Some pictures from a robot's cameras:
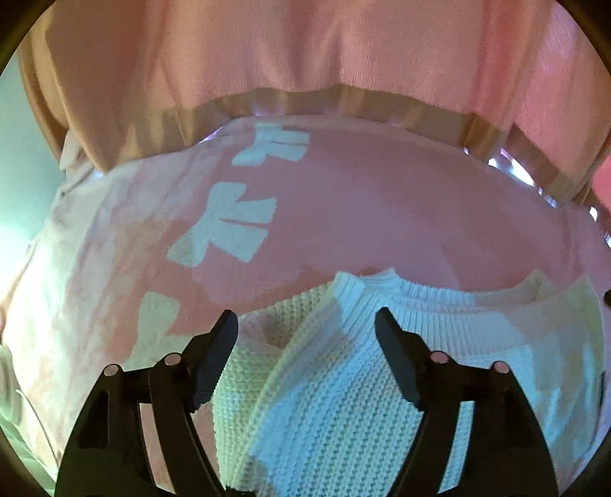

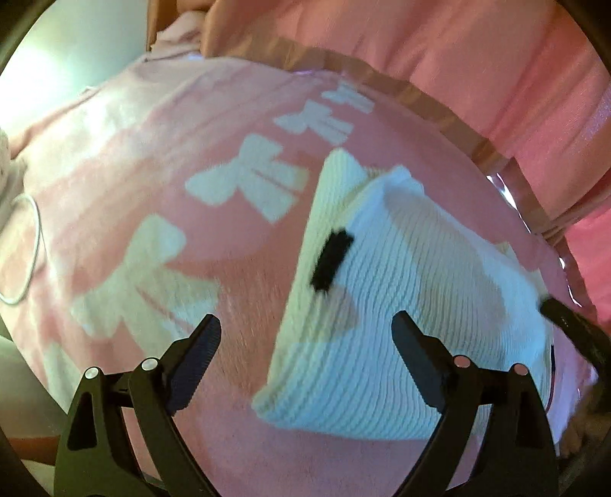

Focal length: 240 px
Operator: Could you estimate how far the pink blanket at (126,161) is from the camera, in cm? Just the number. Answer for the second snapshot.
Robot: 16.2
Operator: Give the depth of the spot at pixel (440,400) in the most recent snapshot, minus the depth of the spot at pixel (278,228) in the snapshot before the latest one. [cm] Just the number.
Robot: -15.1
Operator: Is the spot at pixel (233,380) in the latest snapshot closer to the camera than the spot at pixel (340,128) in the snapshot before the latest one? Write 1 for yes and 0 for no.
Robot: 1
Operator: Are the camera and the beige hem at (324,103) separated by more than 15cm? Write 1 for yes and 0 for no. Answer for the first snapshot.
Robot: 1
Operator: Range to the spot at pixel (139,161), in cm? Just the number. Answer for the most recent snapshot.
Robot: 16.6
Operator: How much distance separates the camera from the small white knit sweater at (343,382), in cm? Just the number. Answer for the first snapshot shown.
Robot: 12.2
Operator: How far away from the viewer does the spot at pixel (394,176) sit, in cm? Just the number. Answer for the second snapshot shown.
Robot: 21.9
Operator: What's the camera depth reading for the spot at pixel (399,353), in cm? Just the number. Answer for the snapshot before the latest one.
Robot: 8.3
